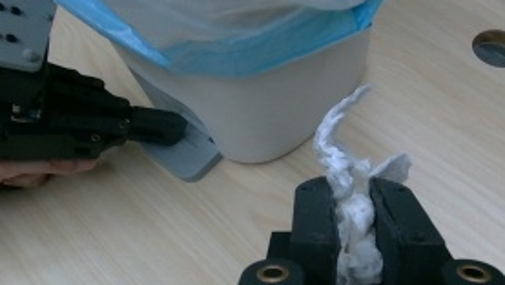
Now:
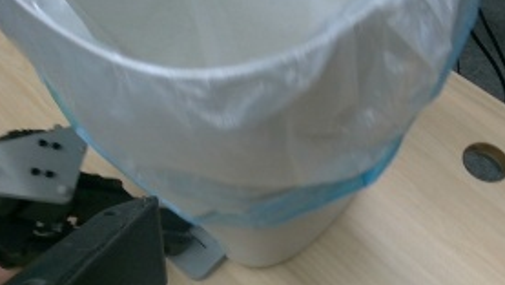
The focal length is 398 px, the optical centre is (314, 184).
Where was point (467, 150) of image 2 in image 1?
[478, 40]
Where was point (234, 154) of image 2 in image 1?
out of view
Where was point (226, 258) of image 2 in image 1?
[221, 156]
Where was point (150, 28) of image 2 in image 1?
out of view
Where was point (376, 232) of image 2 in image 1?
[381, 124]
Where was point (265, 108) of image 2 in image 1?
out of view
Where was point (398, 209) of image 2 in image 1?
[404, 99]
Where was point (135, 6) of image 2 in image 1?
out of view
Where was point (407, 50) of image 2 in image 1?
out of view
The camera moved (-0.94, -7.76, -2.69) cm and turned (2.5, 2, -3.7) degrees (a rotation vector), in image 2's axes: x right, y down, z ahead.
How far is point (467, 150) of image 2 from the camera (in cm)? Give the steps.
In image 1: (478, 40)
Lens distortion: small
With the camera's turn undone = (478, 40) rotated by (-2.5, -2, 3.7) degrees = (468, 71)
Shift in y = 71 - 150 = -79 px
Pixels from centre = 71 - 184 = -113 px
Depth = (focal length × move down - pixels from centre × move ahead) / shift = (398 × (-7.76) - (-113) × (-2.69)) / (-79) = (-3088.48 - 303.97) / (-79) = -3392.45 / (-79) = 42.9 cm
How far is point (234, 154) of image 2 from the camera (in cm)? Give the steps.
In image 1: out of view, so can't triangulate
Estimated depth ≈ 16.0 cm
